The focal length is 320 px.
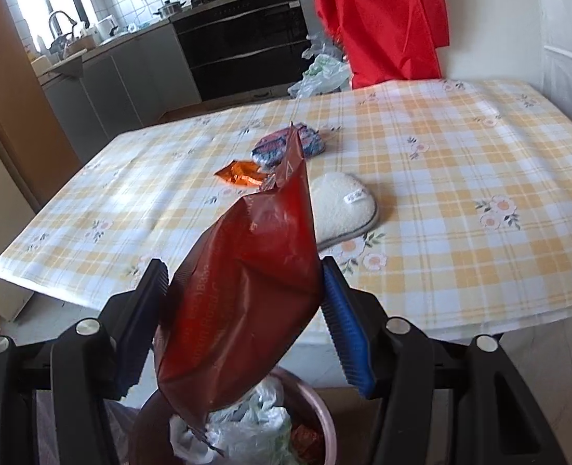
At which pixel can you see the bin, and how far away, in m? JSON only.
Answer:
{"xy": [324, 424], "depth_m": 0.319}

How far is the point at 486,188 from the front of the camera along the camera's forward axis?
0.368m

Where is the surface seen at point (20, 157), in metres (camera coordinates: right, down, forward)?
(-1.115, -0.281, 0.982)

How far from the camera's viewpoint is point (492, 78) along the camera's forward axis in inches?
23.31

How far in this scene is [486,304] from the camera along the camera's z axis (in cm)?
26.4

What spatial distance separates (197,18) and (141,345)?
7.388 feet

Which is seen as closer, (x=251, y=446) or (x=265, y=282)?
(x=265, y=282)

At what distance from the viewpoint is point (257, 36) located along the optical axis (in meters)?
1.807

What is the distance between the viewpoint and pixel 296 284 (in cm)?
11.0

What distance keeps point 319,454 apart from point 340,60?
56.08 inches

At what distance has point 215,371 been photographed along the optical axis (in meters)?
0.093

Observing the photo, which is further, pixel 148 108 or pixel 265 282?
pixel 148 108

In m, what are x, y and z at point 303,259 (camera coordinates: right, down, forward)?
(0.006, 0.010, 0.116)

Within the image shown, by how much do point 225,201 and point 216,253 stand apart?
0.381 metres

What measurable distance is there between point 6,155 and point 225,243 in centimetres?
144.8

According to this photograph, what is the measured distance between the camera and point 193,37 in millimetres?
1831

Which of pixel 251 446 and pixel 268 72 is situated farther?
pixel 268 72

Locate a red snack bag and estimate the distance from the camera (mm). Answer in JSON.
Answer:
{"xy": [247, 299], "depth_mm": 103}

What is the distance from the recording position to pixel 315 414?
1.149ft
